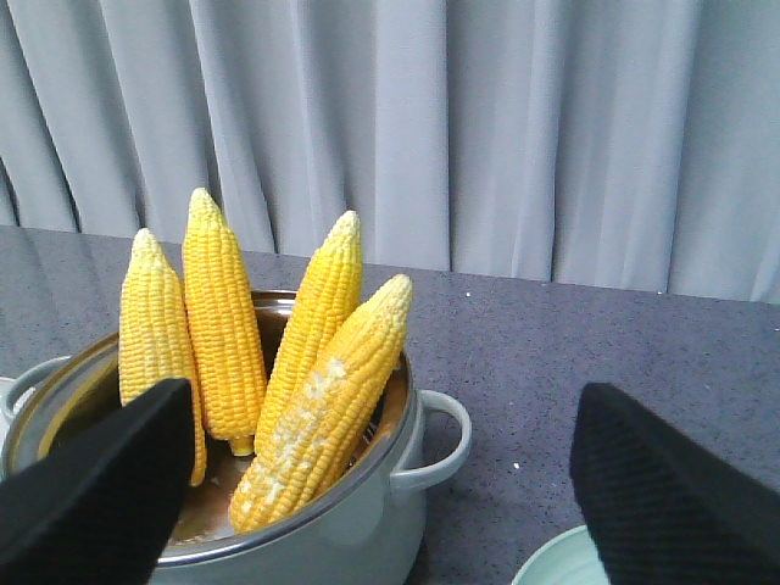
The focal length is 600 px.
Operator: Express the location of the corn relative to the camera as a 3D vector in centimeters, with the axes being x forward, y left, z up.
Robot: (39.8, 15.3, -4.8)
